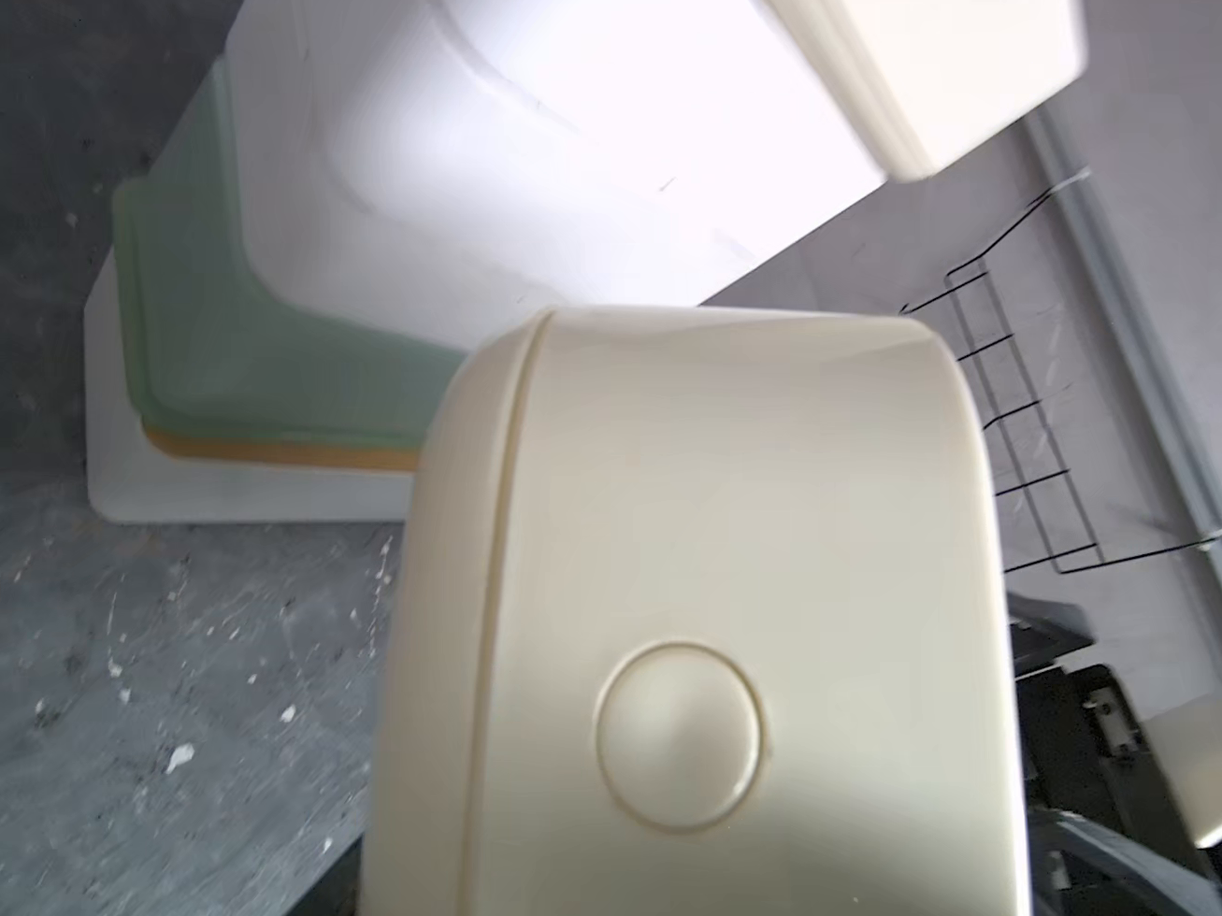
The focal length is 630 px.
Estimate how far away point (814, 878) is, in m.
0.058
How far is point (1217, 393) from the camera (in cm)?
60.8
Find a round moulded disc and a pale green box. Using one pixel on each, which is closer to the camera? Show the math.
Round moulded disc: pixel (680, 736), depth ≈ 5.9 cm
Pale green box: pixel (228, 351), depth ≈ 24.5 cm
Depths: 5.9 < 24.5
Closer: round moulded disc
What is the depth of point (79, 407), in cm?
32.6
